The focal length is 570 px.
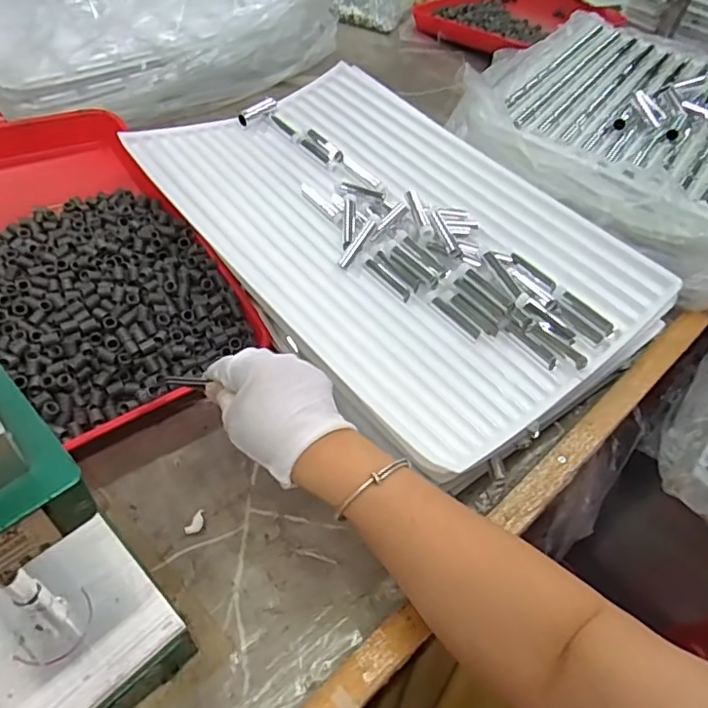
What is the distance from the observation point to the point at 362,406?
0.43 metres

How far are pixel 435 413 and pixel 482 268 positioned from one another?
0.18m

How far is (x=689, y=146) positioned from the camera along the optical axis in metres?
0.73

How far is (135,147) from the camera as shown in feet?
1.97

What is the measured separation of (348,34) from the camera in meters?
1.12

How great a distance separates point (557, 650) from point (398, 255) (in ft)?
1.18

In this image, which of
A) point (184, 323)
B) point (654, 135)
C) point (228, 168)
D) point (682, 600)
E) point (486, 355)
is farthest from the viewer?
point (682, 600)

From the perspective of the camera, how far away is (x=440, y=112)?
2.916 feet

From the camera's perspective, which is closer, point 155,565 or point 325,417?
point 325,417

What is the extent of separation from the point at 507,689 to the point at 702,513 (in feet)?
1.76

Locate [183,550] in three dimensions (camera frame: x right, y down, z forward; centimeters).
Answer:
(-13.5, 15.6, 45.6)

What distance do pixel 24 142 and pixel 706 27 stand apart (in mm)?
1299

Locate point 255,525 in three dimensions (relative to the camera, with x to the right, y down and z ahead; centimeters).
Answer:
(-8.1, 14.2, 47.6)

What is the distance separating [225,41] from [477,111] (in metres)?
0.40

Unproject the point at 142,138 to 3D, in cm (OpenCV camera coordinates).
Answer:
(-22.8, -23.2, 61.9)

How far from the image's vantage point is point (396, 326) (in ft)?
1.66

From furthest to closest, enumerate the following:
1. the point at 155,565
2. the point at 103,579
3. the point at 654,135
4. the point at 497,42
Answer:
the point at 497,42, the point at 654,135, the point at 155,565, the point at 103,579

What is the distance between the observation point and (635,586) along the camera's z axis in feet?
3.22

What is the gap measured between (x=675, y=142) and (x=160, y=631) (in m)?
0.78

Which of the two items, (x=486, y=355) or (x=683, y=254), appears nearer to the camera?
(x=486, y=355)

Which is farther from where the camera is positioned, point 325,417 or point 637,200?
point 637,200

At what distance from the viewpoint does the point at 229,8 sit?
2.909 ft

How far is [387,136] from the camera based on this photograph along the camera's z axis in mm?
680
